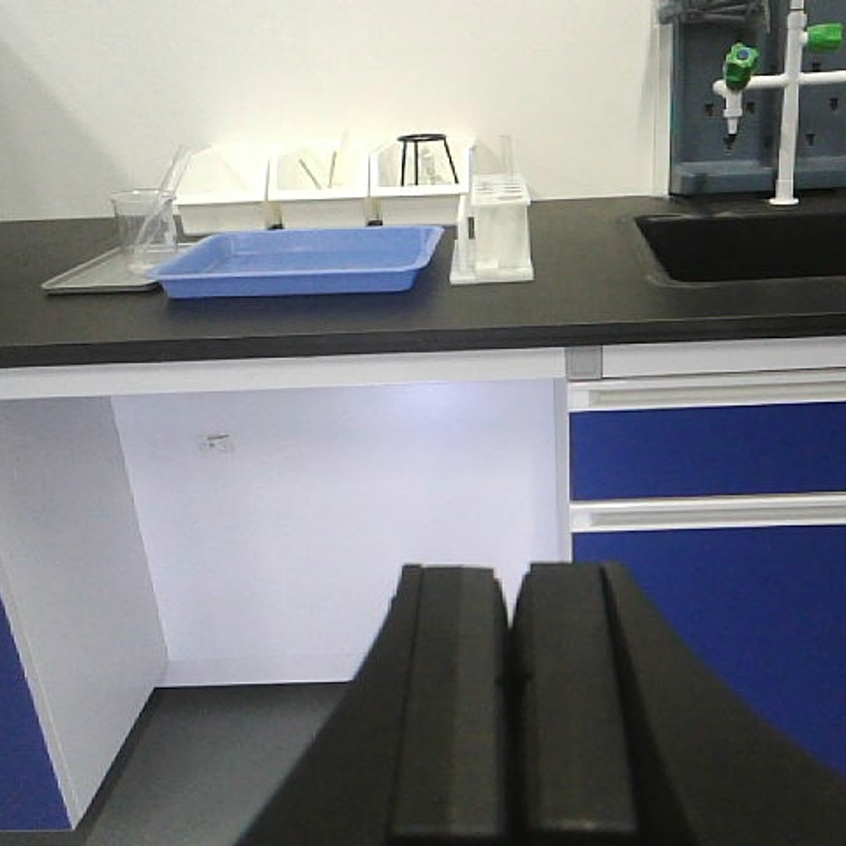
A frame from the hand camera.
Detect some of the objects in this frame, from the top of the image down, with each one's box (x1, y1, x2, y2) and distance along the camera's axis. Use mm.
1. white plastic bin: [370, 134, 476, 226], 1320 mm
2. white plastic bin: [268, 141, 372, 229], 1458 mm
3. white plastic bin: [176, 145, 278, 234], 1508 mm
4. blue plastic tray: [148, 226, 442, 298], 1160 mm
5. white flat tray: [42, 249, 159, 294], 1146 mm

